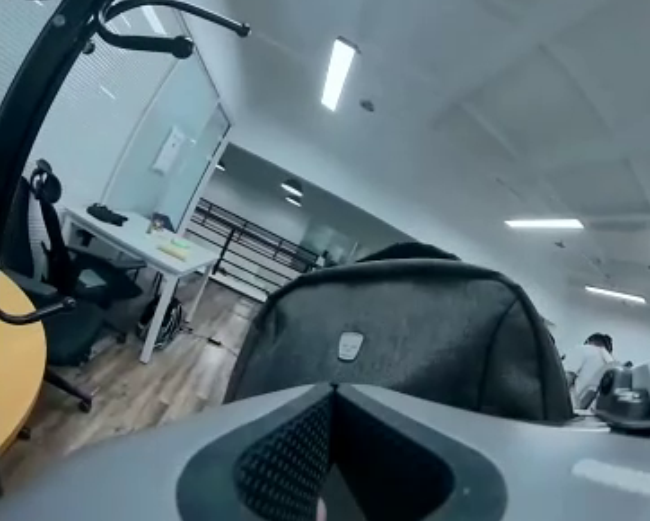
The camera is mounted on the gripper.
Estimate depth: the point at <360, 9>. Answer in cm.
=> 195.4 cm.
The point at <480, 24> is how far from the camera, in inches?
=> 64.8 in.
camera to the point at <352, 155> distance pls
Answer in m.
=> 3.615 m.
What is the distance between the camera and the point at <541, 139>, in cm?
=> 242.7 cm.
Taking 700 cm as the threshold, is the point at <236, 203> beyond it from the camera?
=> No.
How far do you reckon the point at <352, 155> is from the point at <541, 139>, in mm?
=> 2387 mm.
